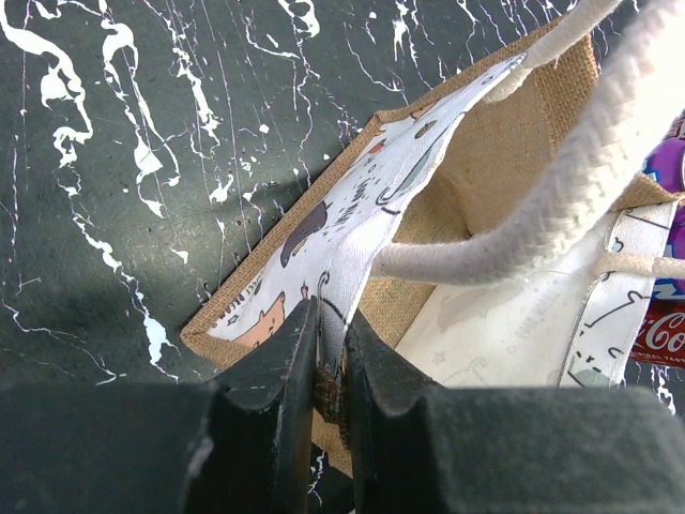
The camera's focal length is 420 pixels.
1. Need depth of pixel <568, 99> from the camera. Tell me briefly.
It's roughly 20.3 cm from the lens.
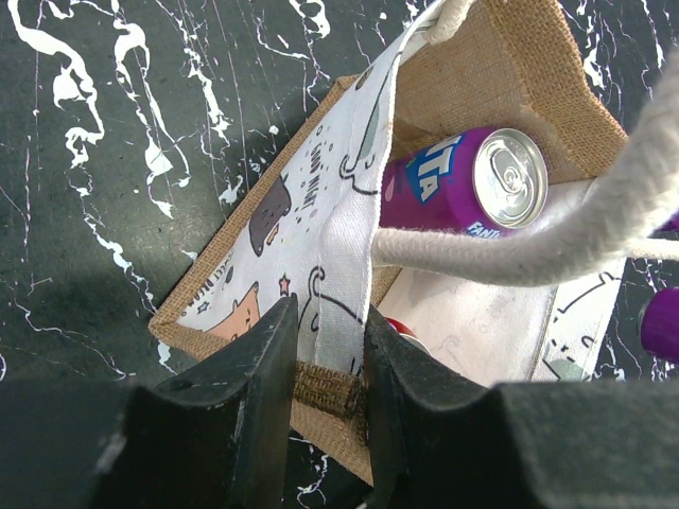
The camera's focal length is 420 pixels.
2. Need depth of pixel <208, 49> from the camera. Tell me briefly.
It's roughly 27.0 cm from the lens.
